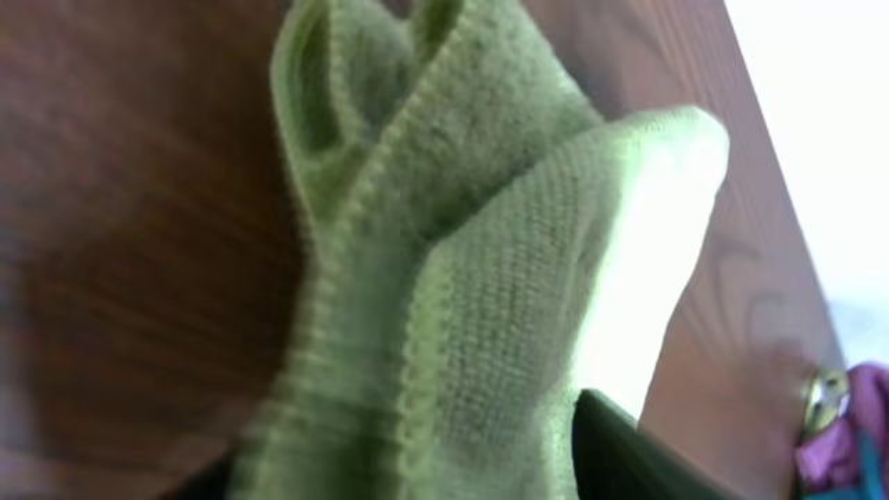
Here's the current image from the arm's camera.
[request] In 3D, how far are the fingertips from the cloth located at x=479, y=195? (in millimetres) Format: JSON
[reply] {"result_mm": 50}
